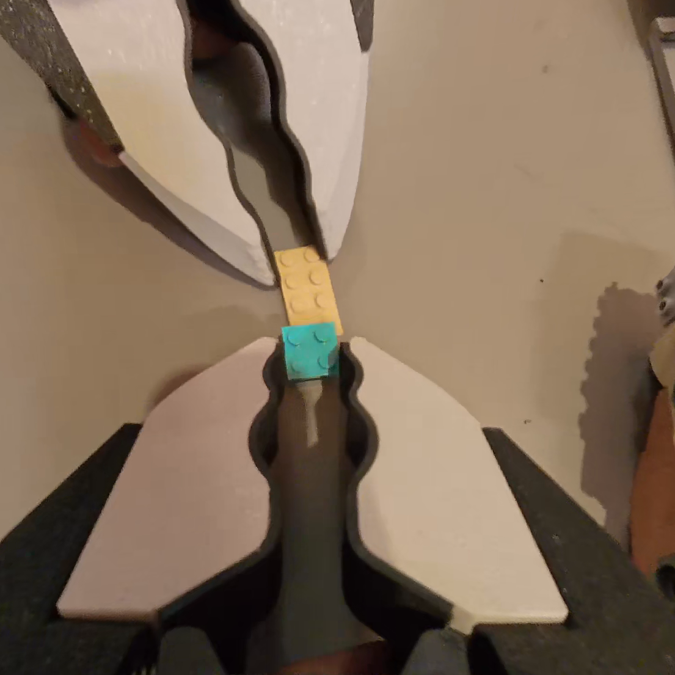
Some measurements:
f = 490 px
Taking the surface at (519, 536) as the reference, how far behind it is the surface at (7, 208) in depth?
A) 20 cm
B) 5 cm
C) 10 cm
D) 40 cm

C

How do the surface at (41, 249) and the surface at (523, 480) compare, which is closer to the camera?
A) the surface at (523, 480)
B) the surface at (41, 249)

A

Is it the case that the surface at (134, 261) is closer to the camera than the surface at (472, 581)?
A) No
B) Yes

A

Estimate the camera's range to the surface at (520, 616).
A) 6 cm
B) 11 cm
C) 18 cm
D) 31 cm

A

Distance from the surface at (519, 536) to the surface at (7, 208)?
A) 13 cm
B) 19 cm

B

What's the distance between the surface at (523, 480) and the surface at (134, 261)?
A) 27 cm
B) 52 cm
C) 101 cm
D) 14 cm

D

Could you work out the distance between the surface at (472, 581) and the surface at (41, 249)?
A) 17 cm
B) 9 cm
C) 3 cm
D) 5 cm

A

